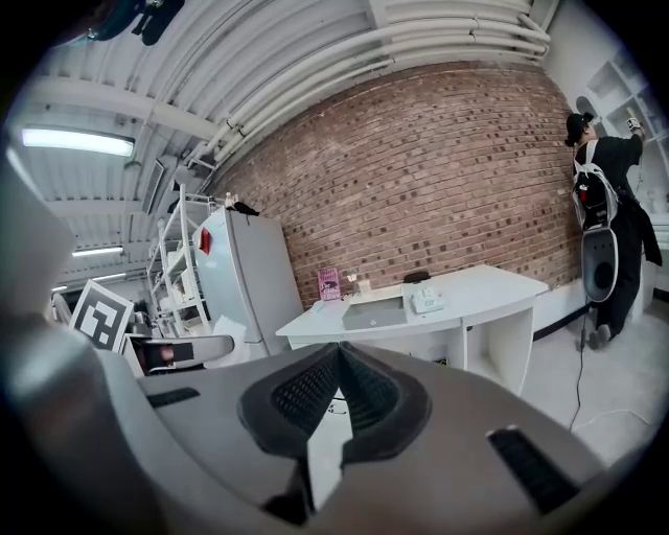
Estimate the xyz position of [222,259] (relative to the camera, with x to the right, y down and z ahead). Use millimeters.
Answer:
(-707, -43, 840)

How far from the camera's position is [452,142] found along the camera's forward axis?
31.76 inches

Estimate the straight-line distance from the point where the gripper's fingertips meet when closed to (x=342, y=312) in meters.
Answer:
0.764

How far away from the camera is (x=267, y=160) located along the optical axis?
4.539ft

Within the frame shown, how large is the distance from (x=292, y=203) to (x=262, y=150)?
2.638ft

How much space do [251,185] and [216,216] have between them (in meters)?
0.908

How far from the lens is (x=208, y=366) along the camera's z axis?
0.143m

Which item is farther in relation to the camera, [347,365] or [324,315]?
[324,315]

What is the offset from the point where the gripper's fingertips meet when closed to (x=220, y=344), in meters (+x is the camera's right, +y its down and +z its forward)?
(-0.139, 0.043, 0.051)

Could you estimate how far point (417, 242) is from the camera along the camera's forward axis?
100.4 centimetres

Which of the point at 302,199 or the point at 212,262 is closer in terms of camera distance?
the point at 212,262

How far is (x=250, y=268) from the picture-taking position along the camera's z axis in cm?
91.8

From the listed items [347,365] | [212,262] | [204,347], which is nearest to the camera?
[347,365]

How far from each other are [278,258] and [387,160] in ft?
3.634

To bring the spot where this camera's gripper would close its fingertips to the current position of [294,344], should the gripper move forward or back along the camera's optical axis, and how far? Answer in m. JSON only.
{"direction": "forward", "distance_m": 0.640}

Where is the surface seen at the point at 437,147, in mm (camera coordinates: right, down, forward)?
(707, -845, 854)

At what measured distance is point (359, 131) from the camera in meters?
1.033

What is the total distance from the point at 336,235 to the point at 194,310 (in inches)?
53.27

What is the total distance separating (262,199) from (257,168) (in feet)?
1.272

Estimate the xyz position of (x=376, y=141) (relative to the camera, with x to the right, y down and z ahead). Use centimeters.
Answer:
(29.6, -95.3, 100.1)

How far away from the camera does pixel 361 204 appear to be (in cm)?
111.0

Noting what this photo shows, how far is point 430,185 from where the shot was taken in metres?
0.921

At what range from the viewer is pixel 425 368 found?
6.5 centimetres

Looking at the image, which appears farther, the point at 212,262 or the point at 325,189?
the point at 325,189

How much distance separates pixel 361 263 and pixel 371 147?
0.899 metres

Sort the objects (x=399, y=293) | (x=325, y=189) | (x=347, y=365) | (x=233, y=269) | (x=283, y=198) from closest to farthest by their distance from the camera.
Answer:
(x=347, y=365)
(x=399, y=293)
(x=233, y=269)
(x=325, y=189)
(x=283, y=198)

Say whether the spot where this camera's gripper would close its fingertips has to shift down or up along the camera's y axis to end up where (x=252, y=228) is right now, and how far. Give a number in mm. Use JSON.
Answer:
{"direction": "up", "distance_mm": 319}
